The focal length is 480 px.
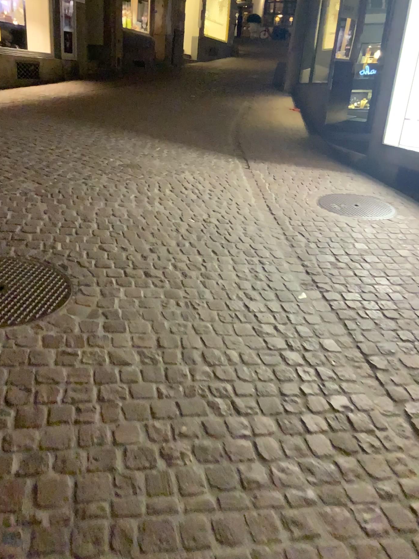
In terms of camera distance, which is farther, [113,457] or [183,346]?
[183,346]

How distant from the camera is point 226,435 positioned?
1.78 metres

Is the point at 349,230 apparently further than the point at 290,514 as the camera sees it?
Yes

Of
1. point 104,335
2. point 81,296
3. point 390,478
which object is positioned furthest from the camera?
point 81,296

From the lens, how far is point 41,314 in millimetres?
2259

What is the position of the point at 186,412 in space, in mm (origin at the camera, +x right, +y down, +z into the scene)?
(-89, 508, 1855)

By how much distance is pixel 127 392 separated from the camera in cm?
189

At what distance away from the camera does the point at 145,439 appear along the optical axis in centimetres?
170

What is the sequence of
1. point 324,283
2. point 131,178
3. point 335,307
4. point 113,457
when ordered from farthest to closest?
1. point 131,178
2. point 324,283
3. point 335,307
4. point 113,457

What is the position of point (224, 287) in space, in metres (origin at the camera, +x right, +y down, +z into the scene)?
(0.09, 0.05, 2.80)

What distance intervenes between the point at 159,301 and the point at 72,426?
3.16 feet

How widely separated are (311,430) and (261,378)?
33cm

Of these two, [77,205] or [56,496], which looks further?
[77,205]

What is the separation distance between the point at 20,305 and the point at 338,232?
8.18 ft

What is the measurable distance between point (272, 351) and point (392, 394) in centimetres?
57

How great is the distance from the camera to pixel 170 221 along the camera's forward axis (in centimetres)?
355

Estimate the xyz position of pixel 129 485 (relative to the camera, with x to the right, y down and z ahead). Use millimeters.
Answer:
(-250, 643, 1519)

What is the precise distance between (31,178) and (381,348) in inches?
115

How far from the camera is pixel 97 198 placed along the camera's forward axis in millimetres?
3675

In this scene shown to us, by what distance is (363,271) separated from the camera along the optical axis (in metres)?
3.22

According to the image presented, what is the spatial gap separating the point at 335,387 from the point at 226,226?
1.82 metres

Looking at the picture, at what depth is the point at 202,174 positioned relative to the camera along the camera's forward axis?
474 cm

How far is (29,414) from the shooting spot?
1.70 m
